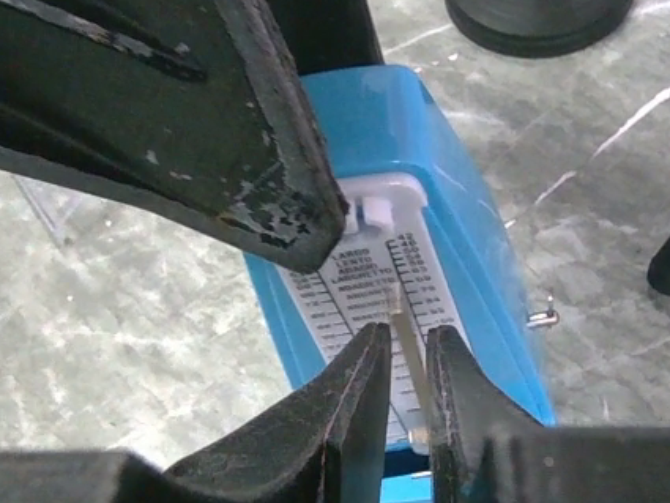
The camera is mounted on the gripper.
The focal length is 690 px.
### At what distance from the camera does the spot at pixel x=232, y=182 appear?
approx. 106 mm

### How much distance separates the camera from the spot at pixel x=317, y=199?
approx. 105 mm

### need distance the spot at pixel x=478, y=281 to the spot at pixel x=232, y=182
approx. 61 mm

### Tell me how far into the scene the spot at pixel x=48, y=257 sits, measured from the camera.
approx. 392 mm

